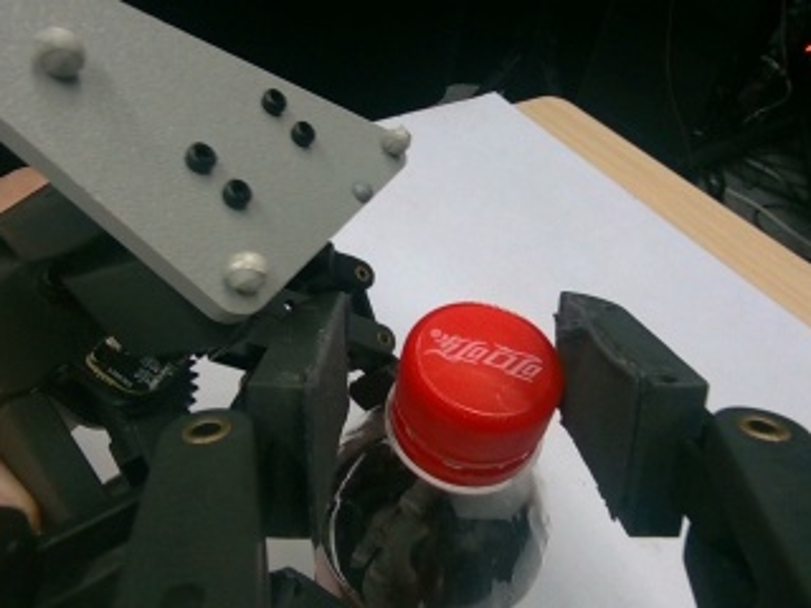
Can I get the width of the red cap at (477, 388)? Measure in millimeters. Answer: 27 millimeters
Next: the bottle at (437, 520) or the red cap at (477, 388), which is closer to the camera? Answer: The red cap
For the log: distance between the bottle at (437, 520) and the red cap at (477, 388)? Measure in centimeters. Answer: 3.9 centimeters
